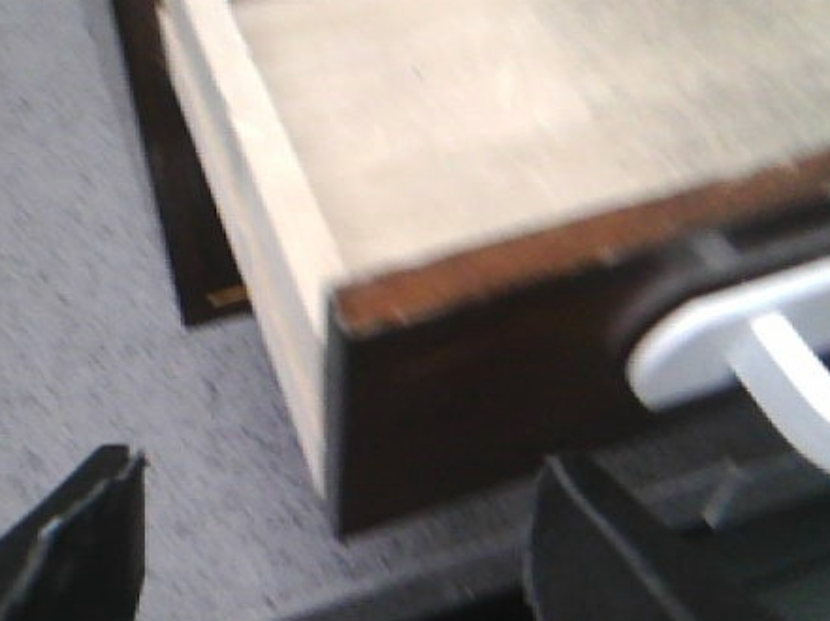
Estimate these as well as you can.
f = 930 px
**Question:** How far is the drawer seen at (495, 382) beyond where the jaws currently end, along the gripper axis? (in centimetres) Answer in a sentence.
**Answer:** Depth-wise, along the approach, the drawer seen at (495, 382) lies in front of the fingers by 4.5 cm.

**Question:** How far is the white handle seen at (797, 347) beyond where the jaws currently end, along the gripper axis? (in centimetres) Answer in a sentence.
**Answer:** Depth-wise, along the approach, the white handle seen at (797, 347) lies in front of the fingers by 5.2 cm.

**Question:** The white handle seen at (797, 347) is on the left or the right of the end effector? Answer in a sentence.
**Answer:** The side of the gripper that the white handle seen at (797, 347) is on is the right.

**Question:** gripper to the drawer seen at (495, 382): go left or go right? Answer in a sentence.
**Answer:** In the photo, the drawer seen at (495, 382) is found to the right of the gripper.

